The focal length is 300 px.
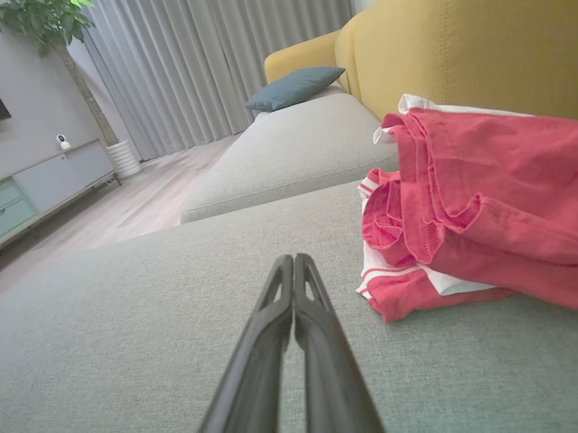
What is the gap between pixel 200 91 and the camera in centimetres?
369.4

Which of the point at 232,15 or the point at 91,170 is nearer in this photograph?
the point at 91,170

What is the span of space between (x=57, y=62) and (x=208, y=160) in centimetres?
189.1

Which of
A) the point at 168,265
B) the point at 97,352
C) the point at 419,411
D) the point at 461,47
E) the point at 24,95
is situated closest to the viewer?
the point at 419,411

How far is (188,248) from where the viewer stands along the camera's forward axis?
0.394 metres

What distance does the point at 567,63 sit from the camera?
0.446m

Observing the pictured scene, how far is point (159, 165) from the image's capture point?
343.9cm

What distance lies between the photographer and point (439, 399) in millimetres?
149

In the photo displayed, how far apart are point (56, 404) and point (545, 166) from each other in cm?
40.6

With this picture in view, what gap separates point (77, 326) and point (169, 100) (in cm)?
398.4

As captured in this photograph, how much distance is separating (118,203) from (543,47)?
8.744 ft

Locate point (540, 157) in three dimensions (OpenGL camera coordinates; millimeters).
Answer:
(168, 39, -195)

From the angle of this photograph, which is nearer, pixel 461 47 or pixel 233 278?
pixel 233 278

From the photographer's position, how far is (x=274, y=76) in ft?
9.070

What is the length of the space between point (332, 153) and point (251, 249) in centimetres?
41.1

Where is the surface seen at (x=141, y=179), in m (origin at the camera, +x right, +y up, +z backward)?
(-1.483, 0.371, -3.030)

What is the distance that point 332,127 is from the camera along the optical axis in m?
0.862

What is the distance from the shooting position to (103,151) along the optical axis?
2.931 metres

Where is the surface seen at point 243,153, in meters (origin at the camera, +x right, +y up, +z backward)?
(-0.132, 0.184, -0.885)

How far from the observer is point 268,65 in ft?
9.117

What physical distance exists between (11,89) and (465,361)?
359.4 cm

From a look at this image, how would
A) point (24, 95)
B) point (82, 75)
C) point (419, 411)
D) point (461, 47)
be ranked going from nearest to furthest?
point (419, 411) < point (461, 47) < point (24, 95) < point (82, 75)

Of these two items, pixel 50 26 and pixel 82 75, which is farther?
pixel 82 75
